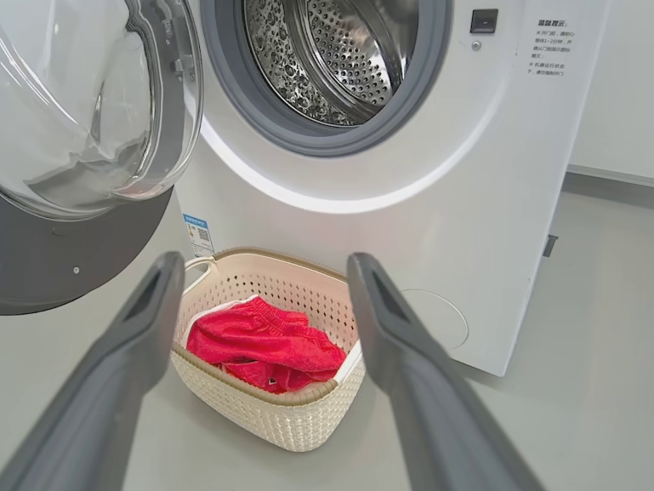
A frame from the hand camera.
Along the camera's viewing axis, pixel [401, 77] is 0.47 m out.
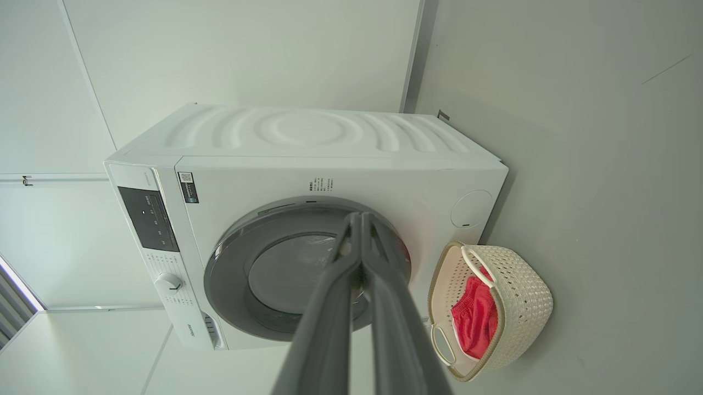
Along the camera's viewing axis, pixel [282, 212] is 0.50 m out.
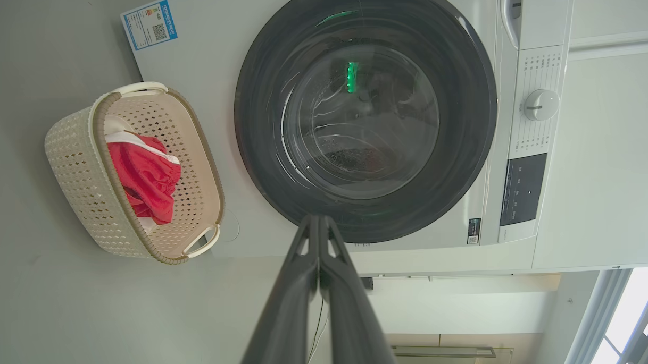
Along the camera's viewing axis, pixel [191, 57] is 0.49 m out.
